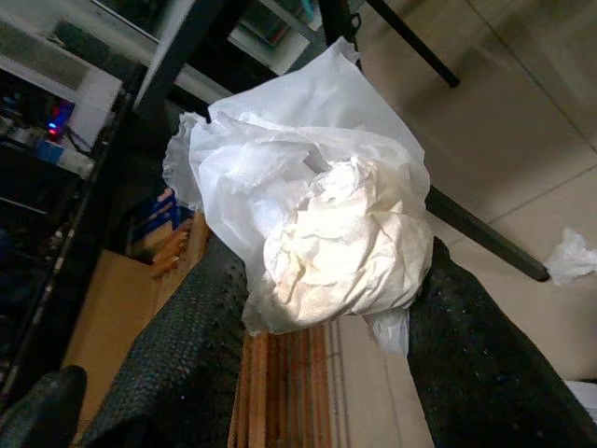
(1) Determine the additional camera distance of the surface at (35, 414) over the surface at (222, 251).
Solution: The surface at (35, 414) sits 12 cm further back.
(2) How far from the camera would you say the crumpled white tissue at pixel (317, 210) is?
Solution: Its depth is about 7 cm.
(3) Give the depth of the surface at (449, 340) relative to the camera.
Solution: Close to 7 cm.
